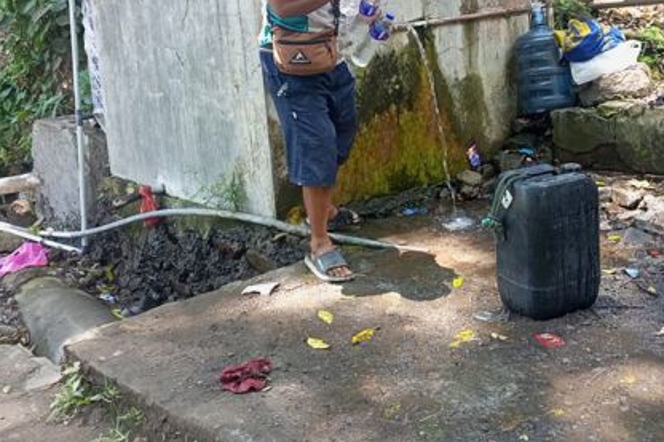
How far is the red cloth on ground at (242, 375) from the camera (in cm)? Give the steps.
Endpoints: (218, 379), (272, 371)
True size: about 18.2 cm
Size in the image = sqrt((272 - 218)^2 + (379 - 371)^2) = 55 px
Focal length: about 850 px
Depth = focal length * true size / size in the image = 850 * 18.2 / 55 = 281.3 cm
